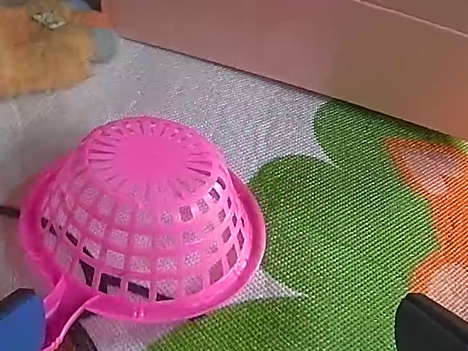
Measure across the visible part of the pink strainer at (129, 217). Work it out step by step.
True size: about 5.5 cm
Opposite edges: (104, 125), (158, 322)
Size in pixels = sqrt((158 - 104)^2 + (322 - 125)^2) = 204 px
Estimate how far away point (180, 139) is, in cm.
15.1
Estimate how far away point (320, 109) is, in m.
0.24
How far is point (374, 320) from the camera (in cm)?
17.1
